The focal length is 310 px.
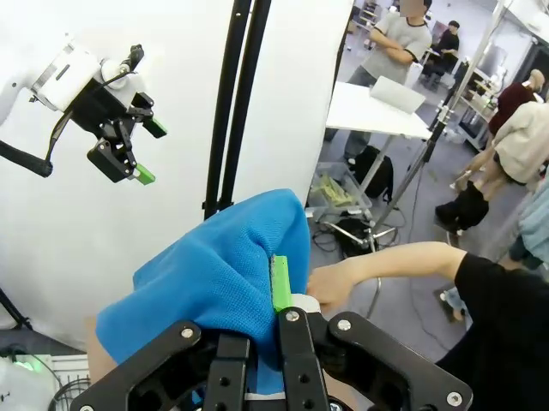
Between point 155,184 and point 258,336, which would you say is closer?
point 258,336

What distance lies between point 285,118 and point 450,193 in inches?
110.23

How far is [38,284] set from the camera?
36.58 inches

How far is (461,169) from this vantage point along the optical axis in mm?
3599

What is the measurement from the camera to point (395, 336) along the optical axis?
1.78 m

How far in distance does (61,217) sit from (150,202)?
0.887 ft

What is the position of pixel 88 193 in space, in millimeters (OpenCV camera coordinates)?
(-480, -51, 707)

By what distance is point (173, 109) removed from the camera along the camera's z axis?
27.79 inches

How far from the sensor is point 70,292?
0.98m

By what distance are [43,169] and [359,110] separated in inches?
68.83

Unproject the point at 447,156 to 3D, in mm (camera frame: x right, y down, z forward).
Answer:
(2309, -771, 3731)

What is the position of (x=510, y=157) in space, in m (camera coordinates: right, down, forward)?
(1.920, -0.454, 2.014)

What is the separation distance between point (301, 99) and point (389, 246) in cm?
159.5

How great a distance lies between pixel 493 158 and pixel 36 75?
9.666 ft

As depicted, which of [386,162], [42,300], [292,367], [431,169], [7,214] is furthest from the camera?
[431,169]

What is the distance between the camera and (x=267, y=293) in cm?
11.3

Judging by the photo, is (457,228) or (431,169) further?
(431,169)

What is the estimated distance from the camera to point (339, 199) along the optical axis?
7.707 feet

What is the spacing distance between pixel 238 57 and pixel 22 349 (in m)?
1.72

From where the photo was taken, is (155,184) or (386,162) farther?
(386,162)

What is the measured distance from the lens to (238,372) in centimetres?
8.2

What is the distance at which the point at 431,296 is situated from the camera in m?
2.05

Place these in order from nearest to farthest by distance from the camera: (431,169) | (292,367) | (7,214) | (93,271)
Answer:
(292,367), (7,214), (93,271), (431,169)
